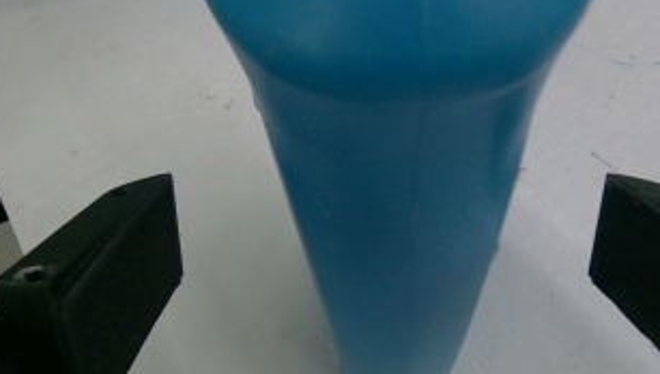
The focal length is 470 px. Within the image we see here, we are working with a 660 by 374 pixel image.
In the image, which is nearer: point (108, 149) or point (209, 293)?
point (209, 293)

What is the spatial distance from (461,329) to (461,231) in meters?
0.057

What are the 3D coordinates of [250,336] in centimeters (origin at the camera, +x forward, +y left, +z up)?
(18.7, 3.1, -5.9)

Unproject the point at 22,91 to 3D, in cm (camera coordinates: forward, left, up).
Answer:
(28.7, 18.8, 5.9)

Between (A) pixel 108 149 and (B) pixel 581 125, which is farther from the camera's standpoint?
(A) pixel 108 149

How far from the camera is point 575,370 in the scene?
16.6 centimetres

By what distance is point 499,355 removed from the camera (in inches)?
6.78

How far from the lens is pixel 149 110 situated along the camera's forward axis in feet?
0.871

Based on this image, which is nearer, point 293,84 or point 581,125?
point 293,84

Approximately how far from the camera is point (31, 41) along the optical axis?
1.035 ft

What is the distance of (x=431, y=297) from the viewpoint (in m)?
0.092

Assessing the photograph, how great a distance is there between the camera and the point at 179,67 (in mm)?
284

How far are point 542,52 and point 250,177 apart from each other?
0.194 metres

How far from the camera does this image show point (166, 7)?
323mm

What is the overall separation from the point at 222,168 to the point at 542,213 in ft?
0.501

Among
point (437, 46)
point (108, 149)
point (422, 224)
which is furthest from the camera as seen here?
point (108, 149)

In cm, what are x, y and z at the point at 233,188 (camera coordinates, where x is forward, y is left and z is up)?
(22.9, 4.7, 0.0)

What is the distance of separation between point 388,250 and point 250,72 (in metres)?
0.037

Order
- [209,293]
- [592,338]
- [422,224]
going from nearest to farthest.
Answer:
[422,224] < [592,338] < [209,293]

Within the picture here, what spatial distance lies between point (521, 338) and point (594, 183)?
8.3 cm

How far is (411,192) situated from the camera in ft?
0.205

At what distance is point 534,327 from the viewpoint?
17.6cm

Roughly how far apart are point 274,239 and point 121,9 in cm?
22.4
